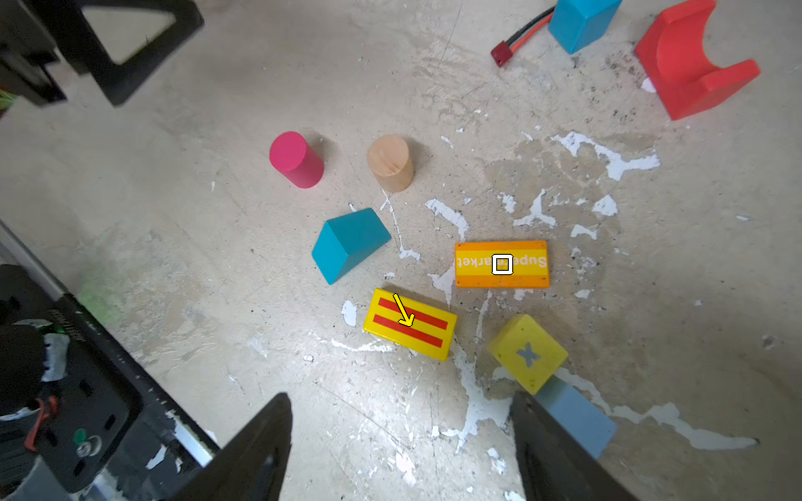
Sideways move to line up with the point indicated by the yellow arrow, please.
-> Right: 0.9 cm
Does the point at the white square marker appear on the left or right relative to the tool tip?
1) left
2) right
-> 2
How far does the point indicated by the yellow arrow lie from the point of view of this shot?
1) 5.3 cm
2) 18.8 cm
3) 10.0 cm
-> 2
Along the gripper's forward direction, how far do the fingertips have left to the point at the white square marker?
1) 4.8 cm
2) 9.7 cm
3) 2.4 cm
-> 2
